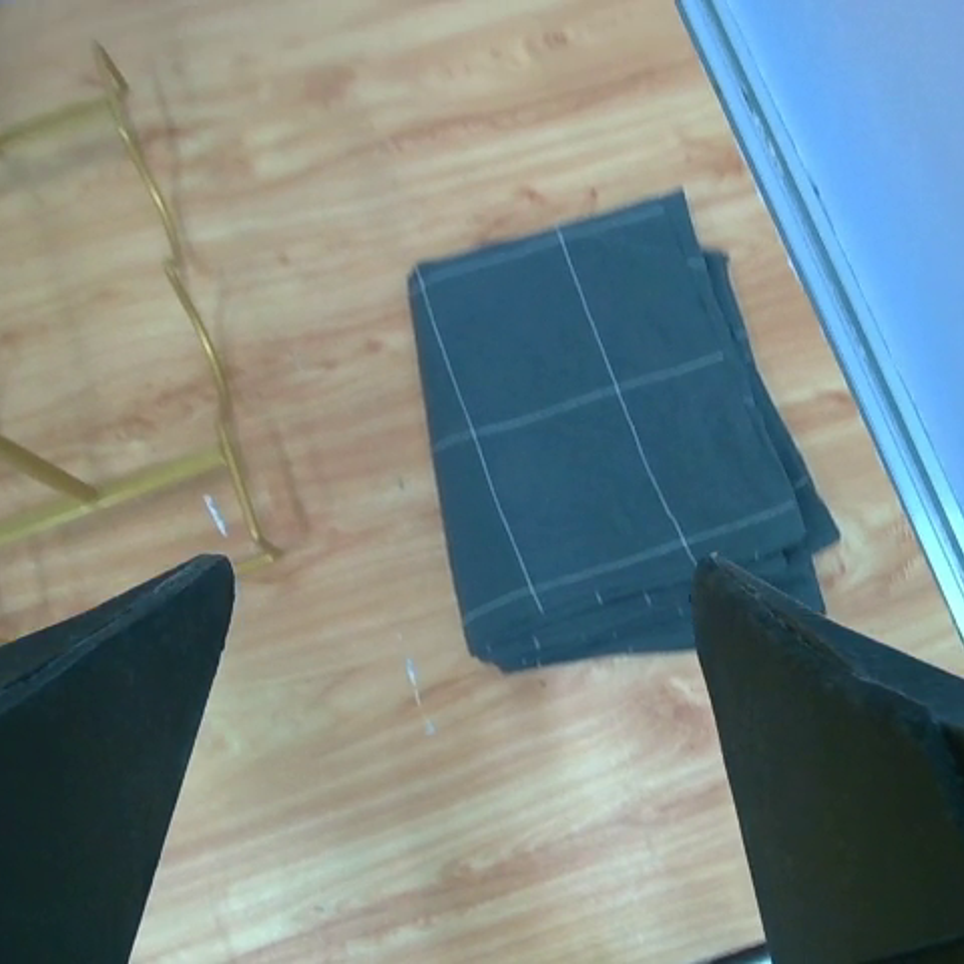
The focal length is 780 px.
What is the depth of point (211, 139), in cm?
51.3
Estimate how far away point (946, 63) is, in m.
0.39
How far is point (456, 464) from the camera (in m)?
0.44
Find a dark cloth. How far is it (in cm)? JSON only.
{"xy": [611, 446], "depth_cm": 43.3}
